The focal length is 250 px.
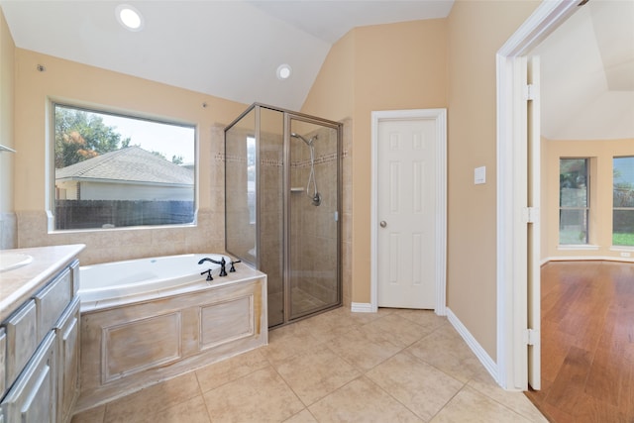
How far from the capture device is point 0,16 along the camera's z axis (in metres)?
1.72

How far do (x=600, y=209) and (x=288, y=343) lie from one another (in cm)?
628

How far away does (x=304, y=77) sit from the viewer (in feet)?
10.2

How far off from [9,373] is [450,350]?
7.57 ft

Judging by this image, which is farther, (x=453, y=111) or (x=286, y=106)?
(x=286, y=106)

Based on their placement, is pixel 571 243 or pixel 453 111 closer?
pixel 453 111

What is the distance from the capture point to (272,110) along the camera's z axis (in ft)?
7.52

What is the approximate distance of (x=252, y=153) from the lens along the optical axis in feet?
7.52

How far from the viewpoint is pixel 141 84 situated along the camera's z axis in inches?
94.7

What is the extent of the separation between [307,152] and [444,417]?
2.26 meters

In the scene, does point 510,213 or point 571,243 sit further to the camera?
point 571,243

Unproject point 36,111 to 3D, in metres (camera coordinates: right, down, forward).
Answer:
(-2.25, -0.80, 2.00)

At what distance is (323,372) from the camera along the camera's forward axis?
165 cm

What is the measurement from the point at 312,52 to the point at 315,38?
16 cm

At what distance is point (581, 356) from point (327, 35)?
3.58 metres

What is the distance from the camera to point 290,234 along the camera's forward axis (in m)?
2.44

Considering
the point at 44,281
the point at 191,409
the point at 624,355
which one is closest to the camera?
the point at 44,281

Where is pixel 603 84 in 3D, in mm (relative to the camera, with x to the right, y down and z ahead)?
(4096, -1811, 3562)

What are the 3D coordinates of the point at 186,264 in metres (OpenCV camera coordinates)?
(-1.30, 0.53, 2.49)

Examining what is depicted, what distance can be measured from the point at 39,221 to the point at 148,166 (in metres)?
0.92

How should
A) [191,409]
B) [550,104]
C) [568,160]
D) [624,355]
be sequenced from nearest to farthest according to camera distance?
[191,409]
[624,355]
[550,104]
[568,160]

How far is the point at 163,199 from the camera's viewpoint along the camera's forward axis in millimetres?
2645

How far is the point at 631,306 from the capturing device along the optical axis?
2.60 meters
